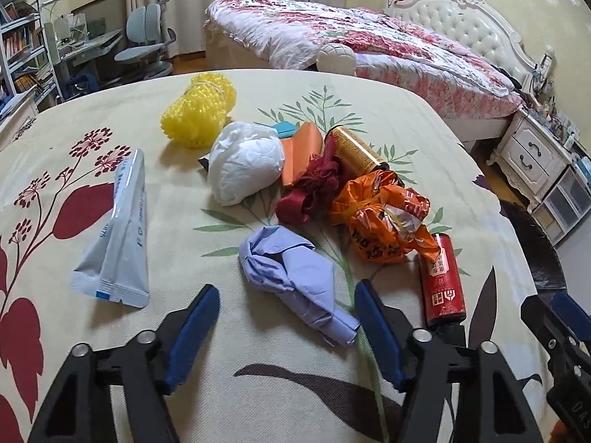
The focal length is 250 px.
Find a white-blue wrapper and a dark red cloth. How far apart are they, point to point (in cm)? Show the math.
White-blue wrapper: pixel (112, 272), depth ≈ 10.4 cm
Dark red cloth: pixel (310, 195), depth ≈ 13.5 cm
Gap across the image ≈ 11.0 cm
Depth gap = 13.5 - 10.4 = 3.1 cm
Total distance = √(gap across the image² + depth gap²) = √(11.0² + 3.1²) = 11.4 cm
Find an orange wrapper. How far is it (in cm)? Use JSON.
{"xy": [383, 216], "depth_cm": 12.0}
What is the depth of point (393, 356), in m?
0.068
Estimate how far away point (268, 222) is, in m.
0.152
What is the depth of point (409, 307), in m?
0.125
